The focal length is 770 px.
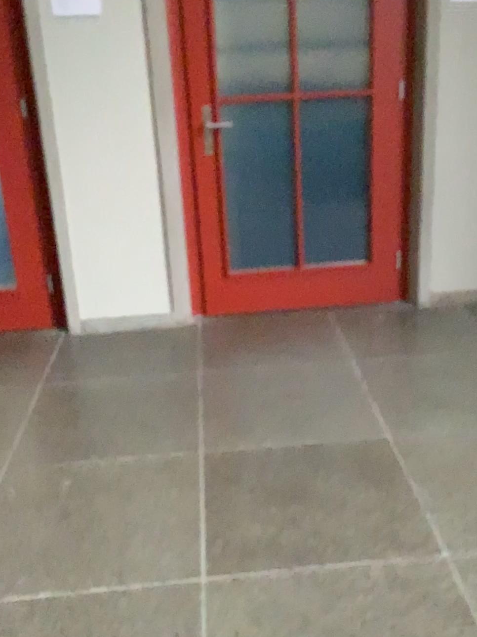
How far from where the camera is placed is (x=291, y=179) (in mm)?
3878

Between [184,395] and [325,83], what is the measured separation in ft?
5.49

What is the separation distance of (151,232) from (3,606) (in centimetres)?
212

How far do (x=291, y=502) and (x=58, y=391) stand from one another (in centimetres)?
131

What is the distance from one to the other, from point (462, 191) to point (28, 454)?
2448 mm

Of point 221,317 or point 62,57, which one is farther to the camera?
point 221,317

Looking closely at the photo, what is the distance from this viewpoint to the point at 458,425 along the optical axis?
113 inches

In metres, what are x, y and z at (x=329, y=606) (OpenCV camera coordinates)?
(0.24, 0.75, 2.03)

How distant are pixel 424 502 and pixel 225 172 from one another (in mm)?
2049

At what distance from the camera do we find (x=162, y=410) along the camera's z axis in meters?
3.16

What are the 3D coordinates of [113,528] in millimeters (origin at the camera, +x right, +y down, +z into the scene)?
(-381, 644, 2422)

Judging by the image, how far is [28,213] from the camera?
386 centimetres

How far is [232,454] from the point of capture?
280 centimetres

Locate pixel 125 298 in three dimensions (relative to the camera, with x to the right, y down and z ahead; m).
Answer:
(-0.58, -0.10, 3.97)

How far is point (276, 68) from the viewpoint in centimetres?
370

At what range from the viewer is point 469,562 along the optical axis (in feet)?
7.07

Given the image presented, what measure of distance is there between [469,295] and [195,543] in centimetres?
236

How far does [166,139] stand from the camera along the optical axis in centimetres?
371

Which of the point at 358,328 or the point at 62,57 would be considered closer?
the point at 62,57

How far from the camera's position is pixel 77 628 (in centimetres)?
202
